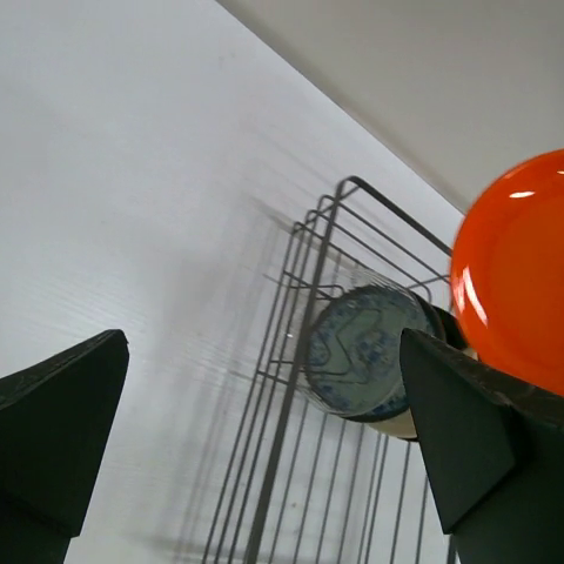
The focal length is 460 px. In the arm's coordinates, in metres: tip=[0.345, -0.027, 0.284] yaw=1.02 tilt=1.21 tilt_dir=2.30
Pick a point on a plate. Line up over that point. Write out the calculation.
Plate: at (550, 270)
Spot straight below the gripper: (61, 371)
Offset right in the image: about 0.209 m
Offset up in the image: about 0.054 m
Image right, in the arm's axes = (cos(yaw), sin(yaw)) = (cos(1.02), sin(1.02)) = (0.523, 0.852)
Image up, in the arm's axes = (-sin(yaw), cos(yaw)) = (-0.852, 0.523)
Move = offset right * image right + offset up * image up = 0.209 * (0.523, 0.852) + 0.054 * (-0.852, 0.523) = (0.063, 0.206) m
New position = tip + move = (0.345, -0.027) + (0.063, 0.206) = (0.408, 0.179) m
Distance to move = sqrt(0.063^2 + 0.206^2) = 0.215 m
Lined up to begin with (within 0.02 m)? 0.215 >= 0.02, so no
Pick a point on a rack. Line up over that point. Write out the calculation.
Rack: at (320, 488)
Spot straight below the gripper: (61, 371)
Offset right in the image: about 0.278 m
Offset up in the image: about -0.119 m
Image right, in the arm's axes = (cos(yaw), sin(yaw)) = (cos(1.02), sin(1.02)) = (0.523, 0.852)
Image up, in the arm's axes = (-sin(yaw), cos(yaw)) = (-0.852, 0.523)
Move = offset right * image right + offset up * image up = 0.278 * (0.523, 0.852) + (-0.119) * (-0.852, 0.523) = (0.247, 0.175) m
New position = tip + move = (0.345, -0.027) + (0.247, 0.175) = (0.592, 0.148) m
Distance to move = sqrt(0.247^2 + 0.175^2) = 0.303 m
Lined up to begin with (within 0.02 m)? 0.303 >= 0.02, so no
